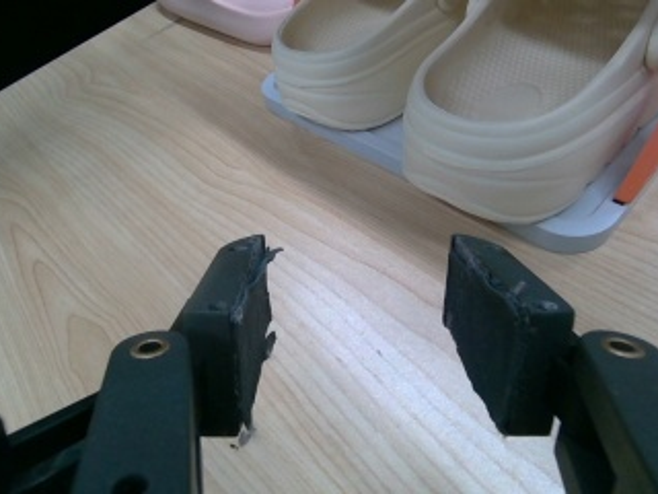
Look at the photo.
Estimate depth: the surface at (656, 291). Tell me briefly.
Its depth is about 18.6 cm.

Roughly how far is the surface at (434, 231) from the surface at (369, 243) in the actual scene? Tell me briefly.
3.4 cm

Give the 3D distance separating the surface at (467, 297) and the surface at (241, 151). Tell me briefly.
Approximately 23.4 cm.

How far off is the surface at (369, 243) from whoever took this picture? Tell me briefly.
I'd estimate 22.9 cm.

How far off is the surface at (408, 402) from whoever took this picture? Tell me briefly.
Estimated at 17.8 cm.

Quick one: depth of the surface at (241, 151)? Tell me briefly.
29.6 cm.

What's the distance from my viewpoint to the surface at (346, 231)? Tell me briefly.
The depth is 23.7 cm.

